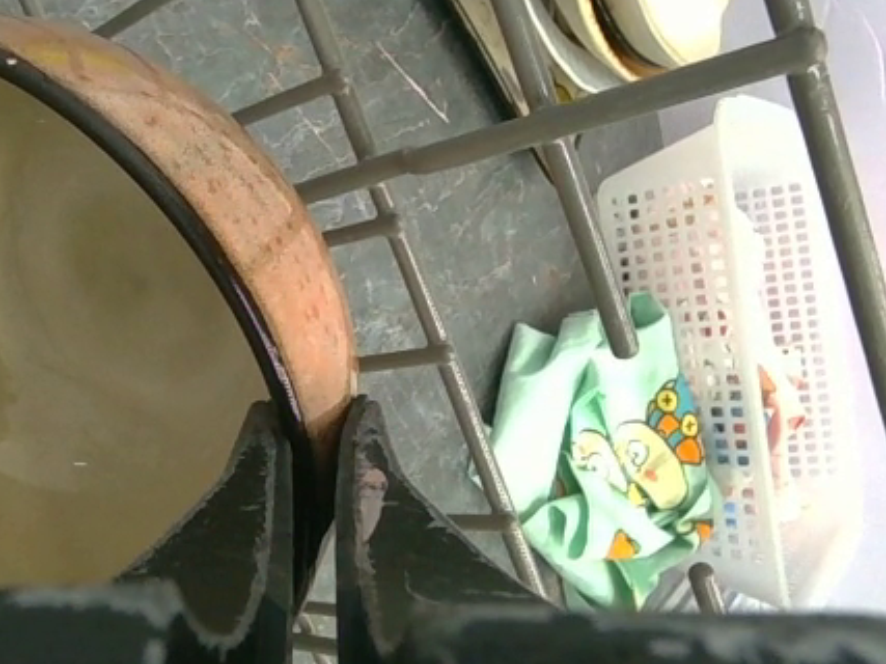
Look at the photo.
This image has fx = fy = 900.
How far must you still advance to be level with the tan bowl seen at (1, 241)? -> About 5.1 cm
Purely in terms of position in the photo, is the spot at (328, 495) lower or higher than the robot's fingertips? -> Lower
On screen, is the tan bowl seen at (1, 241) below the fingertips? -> No
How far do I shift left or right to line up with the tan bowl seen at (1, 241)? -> 6.7 cm to the left
